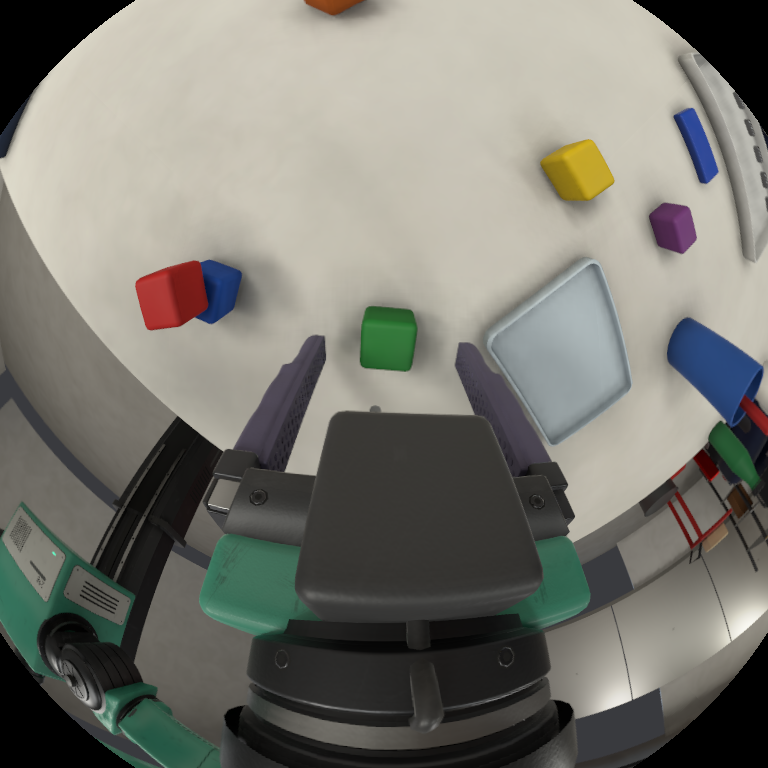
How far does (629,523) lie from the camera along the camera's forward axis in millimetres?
2488

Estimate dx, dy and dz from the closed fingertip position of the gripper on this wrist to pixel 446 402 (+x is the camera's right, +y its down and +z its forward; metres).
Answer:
(0.045, 0.036, 0.050)

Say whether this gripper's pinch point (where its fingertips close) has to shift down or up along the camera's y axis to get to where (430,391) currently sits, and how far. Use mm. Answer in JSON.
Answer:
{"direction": "down", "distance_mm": 26}

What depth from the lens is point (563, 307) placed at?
166 millimetres

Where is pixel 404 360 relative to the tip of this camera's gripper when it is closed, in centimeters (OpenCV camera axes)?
(0.7, 0.7, -0.6)

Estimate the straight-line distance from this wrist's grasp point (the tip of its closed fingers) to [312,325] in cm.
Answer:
6.0

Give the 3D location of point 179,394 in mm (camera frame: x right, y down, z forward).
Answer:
(-200, 10, 218)

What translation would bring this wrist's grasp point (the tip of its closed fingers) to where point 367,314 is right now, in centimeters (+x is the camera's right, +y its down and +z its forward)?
(-1.4, -2.0, -1.0)

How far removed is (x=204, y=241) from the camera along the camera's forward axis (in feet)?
0.477

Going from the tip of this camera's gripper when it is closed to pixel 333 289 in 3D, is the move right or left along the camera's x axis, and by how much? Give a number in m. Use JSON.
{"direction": "left", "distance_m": 0.037}

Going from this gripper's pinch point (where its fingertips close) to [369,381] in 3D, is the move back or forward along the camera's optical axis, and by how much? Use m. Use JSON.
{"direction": "forward", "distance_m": 0.040}

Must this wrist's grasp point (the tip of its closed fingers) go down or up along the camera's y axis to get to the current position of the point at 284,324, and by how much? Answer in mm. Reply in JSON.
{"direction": "up", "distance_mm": 21}

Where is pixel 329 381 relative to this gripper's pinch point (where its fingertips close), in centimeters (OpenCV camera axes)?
(-4.6, 1.9, 4.0)

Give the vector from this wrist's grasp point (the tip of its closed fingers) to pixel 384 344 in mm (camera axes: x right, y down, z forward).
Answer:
(-4, -2, -12)

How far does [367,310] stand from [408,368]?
0.142ft

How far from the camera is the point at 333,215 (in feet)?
0.468

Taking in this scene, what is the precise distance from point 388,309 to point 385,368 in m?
0.037

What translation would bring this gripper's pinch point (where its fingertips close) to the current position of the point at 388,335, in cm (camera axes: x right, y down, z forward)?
(-0.2, -0.6, -1.5)

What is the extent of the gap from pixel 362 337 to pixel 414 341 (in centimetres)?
3.0

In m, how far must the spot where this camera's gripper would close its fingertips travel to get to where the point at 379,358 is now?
0.012
